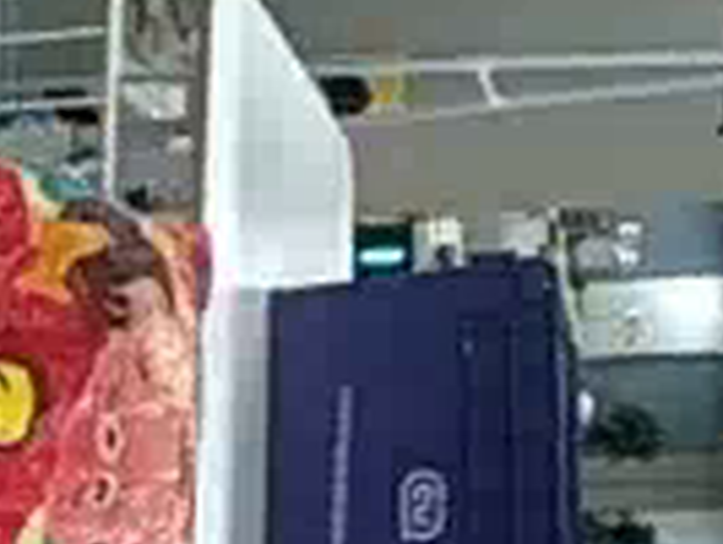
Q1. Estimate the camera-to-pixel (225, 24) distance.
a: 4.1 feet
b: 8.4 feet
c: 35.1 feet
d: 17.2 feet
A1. a: 4.1 feet

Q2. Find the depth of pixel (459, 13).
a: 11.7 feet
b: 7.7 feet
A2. b: 7.7 feet

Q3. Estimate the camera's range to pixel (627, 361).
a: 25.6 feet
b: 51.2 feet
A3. a: 25.6 feet

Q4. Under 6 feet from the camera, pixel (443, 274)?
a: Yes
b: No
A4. a: Yes

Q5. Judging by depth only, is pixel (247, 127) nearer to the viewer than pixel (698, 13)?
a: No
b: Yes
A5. b: Yes

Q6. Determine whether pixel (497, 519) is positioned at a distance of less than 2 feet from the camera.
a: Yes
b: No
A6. b: No

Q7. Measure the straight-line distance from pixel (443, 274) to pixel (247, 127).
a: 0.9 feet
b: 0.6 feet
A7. a: 0.9 feet

